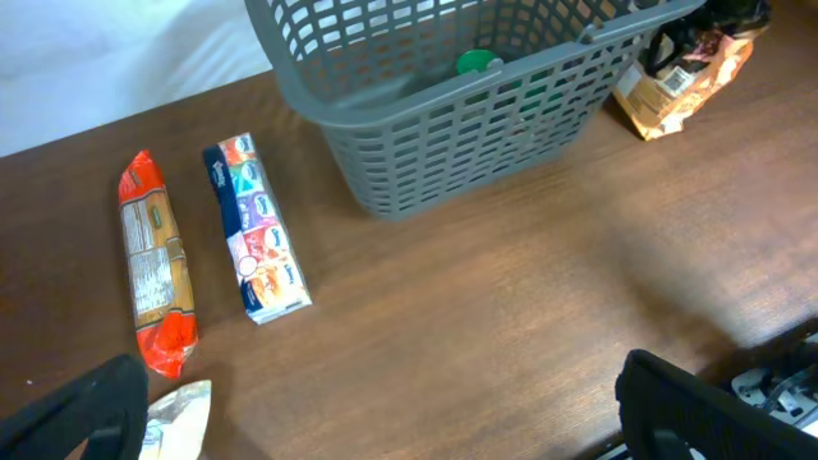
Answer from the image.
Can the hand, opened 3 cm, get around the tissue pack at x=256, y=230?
No

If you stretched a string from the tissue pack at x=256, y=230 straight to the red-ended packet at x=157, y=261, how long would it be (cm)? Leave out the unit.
13.4

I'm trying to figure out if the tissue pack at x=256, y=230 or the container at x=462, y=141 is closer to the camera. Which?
container

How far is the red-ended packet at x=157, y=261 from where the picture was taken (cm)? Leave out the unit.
53.4

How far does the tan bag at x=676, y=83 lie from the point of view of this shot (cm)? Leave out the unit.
57.4

